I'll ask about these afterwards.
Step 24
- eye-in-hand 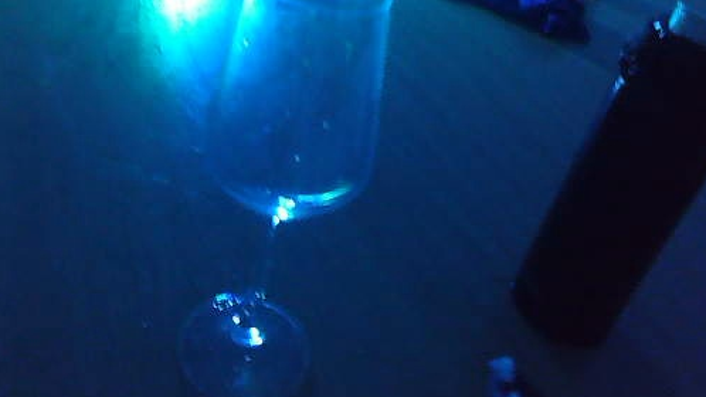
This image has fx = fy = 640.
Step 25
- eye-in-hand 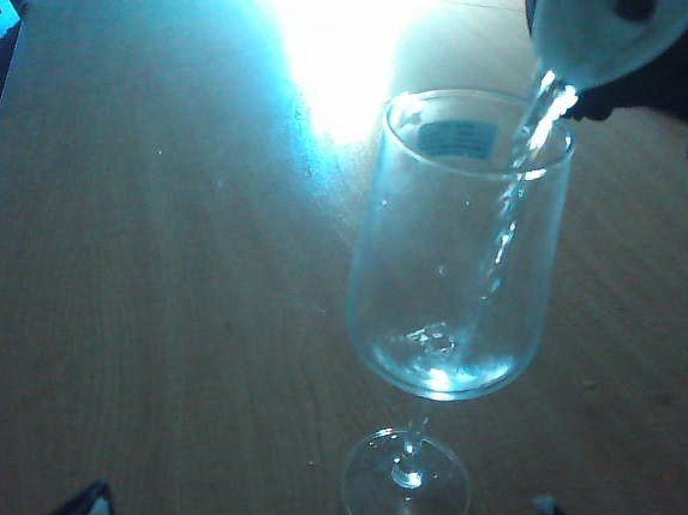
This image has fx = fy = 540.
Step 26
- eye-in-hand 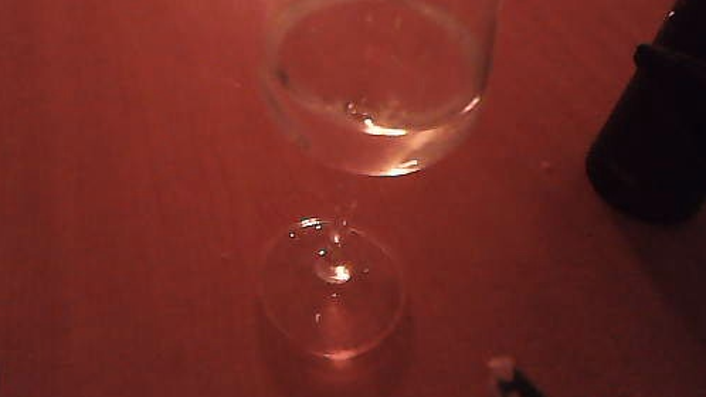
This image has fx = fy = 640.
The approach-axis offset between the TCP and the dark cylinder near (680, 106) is 208mm.
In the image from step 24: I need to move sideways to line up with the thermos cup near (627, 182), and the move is 183mm right.
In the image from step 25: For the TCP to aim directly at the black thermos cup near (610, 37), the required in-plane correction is 73mm right and 67mm up.
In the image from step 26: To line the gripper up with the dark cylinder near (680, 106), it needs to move 187mm right.
